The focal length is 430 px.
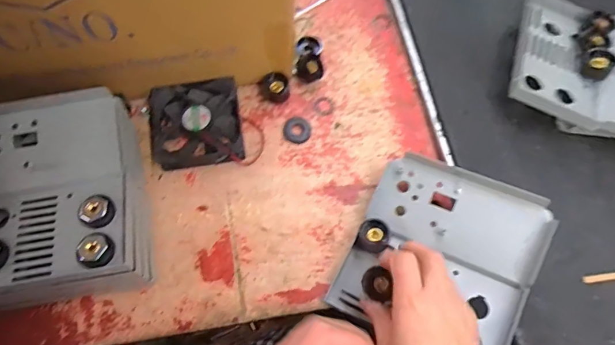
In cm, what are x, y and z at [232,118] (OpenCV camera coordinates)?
(-8.4, -6.0, 48.1)

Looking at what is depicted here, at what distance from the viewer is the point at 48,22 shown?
368 millimetres

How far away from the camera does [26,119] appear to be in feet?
1.322

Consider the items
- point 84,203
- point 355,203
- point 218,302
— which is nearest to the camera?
point 84,203

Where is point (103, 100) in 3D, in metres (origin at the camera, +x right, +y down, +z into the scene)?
(-0.189, -0.066, 0.396)

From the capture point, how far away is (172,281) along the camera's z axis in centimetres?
42.7

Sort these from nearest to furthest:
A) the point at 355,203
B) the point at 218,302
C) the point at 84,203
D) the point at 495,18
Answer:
the point at 84,203, the point at 218,302, the point at 355,203, the point at 495,18

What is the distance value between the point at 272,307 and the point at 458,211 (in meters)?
0.203

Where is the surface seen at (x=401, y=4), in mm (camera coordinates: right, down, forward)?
(112, -201, 545)

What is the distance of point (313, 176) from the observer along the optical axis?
46.9cm

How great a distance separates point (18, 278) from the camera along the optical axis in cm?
35.4

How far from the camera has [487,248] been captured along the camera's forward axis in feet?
1.363

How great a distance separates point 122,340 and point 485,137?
0.427 meters

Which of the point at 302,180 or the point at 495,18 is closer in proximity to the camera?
the point at 302,180

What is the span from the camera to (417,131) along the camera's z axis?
0.491 metres

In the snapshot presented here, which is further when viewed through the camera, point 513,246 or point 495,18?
point 495,18

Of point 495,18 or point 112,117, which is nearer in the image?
point 112,117

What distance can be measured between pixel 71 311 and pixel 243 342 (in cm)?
17.6

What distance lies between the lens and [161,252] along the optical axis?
1.431 feet

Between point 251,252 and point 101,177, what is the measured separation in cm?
16.1

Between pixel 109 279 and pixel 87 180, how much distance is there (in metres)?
0.095

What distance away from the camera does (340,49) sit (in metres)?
0.536

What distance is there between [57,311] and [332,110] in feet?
1.176
